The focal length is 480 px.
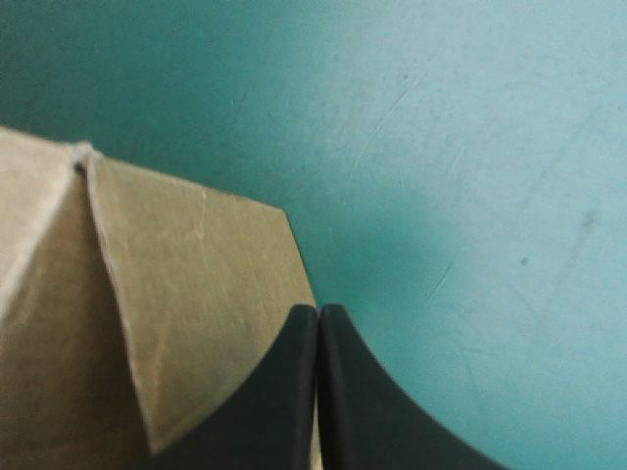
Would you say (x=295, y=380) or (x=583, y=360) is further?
(x=583, y=360)

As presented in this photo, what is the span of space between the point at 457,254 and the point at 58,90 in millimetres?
252

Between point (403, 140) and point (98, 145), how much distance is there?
0.179 m

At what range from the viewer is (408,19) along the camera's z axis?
26.1 cm

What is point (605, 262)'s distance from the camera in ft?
0.811

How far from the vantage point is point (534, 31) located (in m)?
0.250

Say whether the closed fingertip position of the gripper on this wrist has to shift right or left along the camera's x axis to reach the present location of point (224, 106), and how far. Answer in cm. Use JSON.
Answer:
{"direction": "left", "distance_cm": 5.2}

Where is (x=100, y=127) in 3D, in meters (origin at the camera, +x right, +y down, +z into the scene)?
(-0.126, -0.050, 0.290)

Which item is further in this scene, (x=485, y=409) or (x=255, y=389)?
(x=485, y=409)

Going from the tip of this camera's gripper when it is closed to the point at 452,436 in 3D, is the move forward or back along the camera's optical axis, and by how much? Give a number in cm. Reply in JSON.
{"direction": "back", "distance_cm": 5.4}

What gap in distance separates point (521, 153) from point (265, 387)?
8.49 inches

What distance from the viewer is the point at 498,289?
0.842 ft

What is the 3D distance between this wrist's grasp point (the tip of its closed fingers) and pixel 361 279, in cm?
14.9

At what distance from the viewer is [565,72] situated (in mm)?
248

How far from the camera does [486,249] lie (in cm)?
25.7

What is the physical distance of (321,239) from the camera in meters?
0.272

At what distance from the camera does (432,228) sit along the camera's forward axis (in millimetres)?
262

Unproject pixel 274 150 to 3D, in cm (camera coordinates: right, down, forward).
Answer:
(-2.1, -3.5, 27.4)

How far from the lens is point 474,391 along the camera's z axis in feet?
0.854

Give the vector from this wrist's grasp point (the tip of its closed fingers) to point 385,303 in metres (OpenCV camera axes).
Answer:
(0.039, 0.018, 0.144)

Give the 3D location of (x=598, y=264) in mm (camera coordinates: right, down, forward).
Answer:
(145, 27, 248)

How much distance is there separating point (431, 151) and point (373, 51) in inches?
2.47

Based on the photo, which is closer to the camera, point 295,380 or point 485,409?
point 295,380

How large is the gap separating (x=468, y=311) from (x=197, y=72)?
0.662ft

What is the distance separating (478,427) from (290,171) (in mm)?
171
